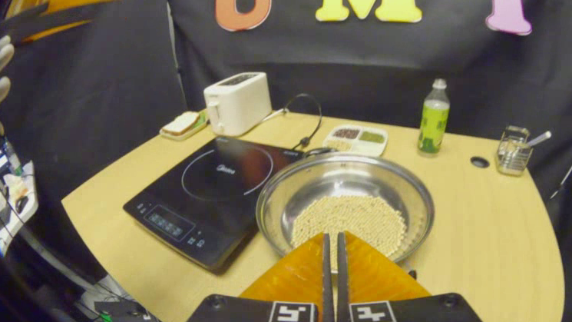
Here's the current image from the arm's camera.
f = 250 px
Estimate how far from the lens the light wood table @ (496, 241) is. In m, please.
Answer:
0.295 meters
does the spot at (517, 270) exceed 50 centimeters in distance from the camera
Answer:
No
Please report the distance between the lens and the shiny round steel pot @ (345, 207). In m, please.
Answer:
0.446 meters
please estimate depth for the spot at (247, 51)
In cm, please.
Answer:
86.9 centimeters
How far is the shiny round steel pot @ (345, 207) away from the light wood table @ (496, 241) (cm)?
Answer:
30.0 centimeters
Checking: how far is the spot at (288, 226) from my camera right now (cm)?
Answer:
41.5 centimeters
